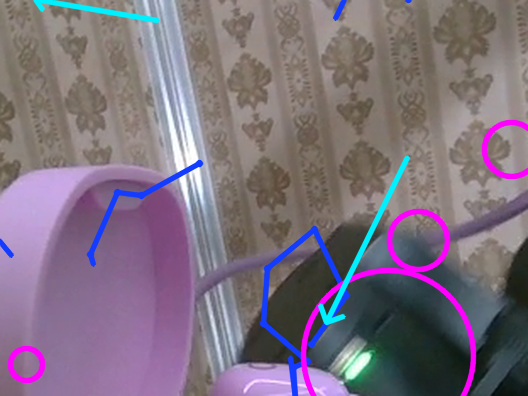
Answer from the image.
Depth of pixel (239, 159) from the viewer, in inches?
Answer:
about 36.1 inches
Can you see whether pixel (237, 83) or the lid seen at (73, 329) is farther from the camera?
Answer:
pixel (237, 83)
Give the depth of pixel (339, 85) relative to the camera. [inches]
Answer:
about 32.6 inches
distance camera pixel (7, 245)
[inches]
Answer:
about 2.4 inches
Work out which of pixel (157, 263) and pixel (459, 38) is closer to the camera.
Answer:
pixel (157, 263)
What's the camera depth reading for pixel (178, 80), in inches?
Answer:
about 36.6 inches
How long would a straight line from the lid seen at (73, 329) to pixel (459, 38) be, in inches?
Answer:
about 28.9 inches
